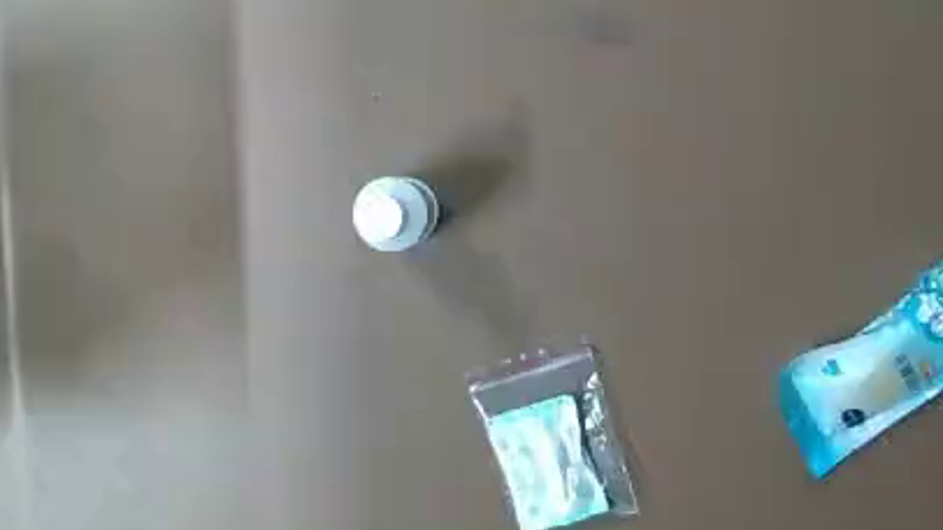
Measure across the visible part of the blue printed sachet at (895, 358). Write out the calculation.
True span ≈ 6.7 cm
Opposite edges: (871, 320), (924, 402)
Span in the image = √((924 - 871)² + (402 - 320)²) = 98 px
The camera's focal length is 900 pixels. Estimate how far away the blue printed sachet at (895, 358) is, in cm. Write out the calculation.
Depth = focal length × true span / span in the image = 900 × 6.7 / 98 = 61.5 cm
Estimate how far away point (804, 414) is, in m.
0.614
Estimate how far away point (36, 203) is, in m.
0.621
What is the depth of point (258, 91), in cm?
61.0
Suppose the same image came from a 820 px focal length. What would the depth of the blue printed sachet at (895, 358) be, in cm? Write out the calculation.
Depth = focal length × true span / span in the image = 820 × 6.7 / 98 = 56.1 cm
